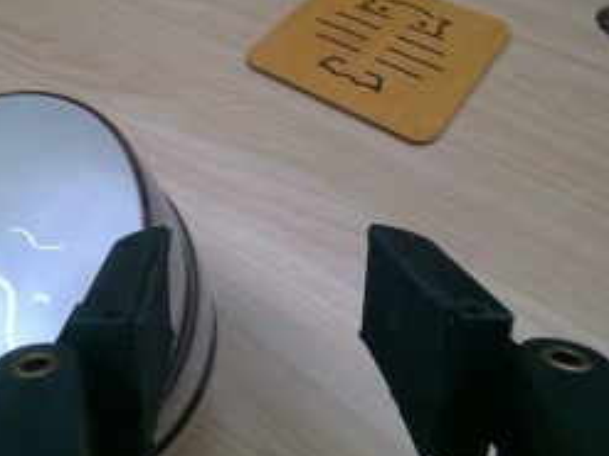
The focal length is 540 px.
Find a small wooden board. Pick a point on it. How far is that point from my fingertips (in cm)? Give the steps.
Where the fingertips would meet: at (268, 262), depth ~ 11.2 cm
Small wooden board: at (378, 45), depth ~ 37.3 cm
Ahead = object depth - fingertip depth = 37.3 - 11.2 = 26.1 cm
Right of the fingertips ~ 9.8 cm
Down from the fingertips ~ -13.6 cm
Total distance = sqrt(ahead**2 + right**2 + down**2) = sqrt(26.1**2 + 9.8**2 + (-13.6)**2) = 31.0 cm
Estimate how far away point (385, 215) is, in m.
0.299
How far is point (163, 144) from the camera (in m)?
0.333
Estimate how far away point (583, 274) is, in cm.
27.5
